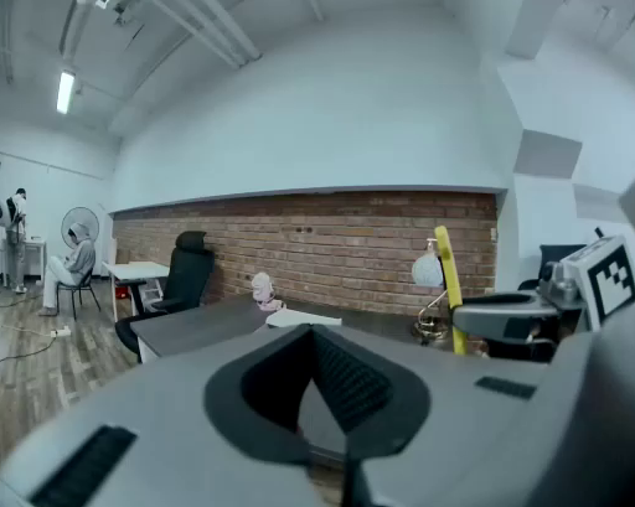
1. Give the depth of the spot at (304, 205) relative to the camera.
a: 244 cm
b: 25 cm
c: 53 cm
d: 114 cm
d: 114 cm
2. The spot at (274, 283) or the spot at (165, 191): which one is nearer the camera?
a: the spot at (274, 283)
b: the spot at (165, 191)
a: the spot at (274, 283)
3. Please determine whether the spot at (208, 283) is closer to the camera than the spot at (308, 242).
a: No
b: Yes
a: No
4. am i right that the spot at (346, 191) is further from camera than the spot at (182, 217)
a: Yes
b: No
b: No
